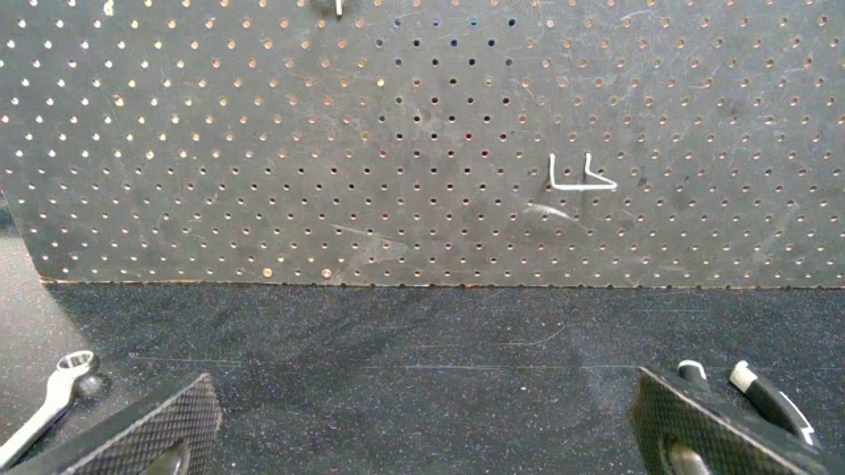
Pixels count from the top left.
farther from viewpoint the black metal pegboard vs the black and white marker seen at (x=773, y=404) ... black metal pegboard
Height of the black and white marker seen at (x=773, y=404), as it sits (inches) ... 0.6
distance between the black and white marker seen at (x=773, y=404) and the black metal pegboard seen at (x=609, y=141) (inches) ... 7.7
